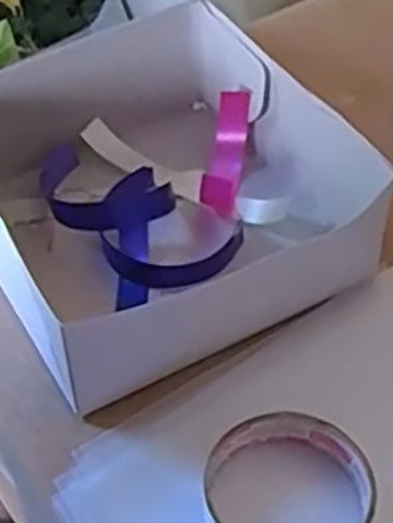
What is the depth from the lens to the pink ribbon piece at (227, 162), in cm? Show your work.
Opposite edges: (237, 90), (217, 214)
Real size parallel to the image plane ~ 7.9 cm
Apparent size = sqrt((237 - 217)**2 + (214 - 90)**2) = 126 px
Focal length ~ 830 px
Depth = focal length * real size / apparent size = 830 * 7.9 / 126 = 52.0 cm
